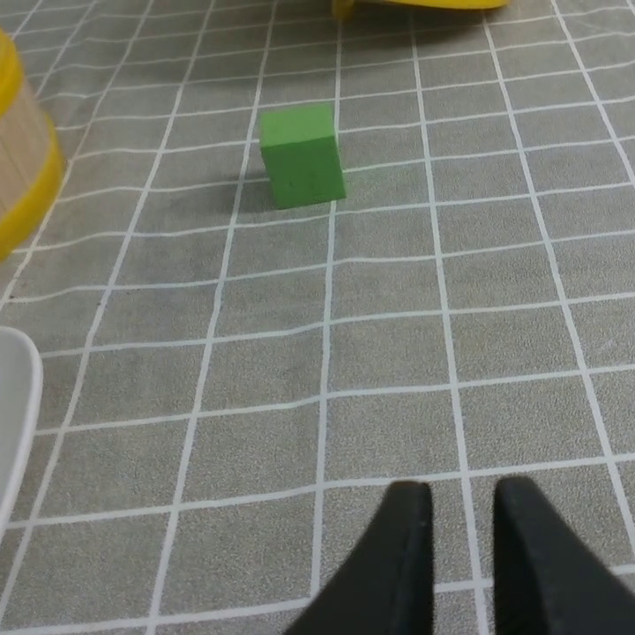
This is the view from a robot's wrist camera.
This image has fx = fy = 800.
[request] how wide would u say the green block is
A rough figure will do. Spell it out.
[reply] thirty-six millimetres
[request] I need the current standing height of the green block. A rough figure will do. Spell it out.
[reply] thirty-six millimetres
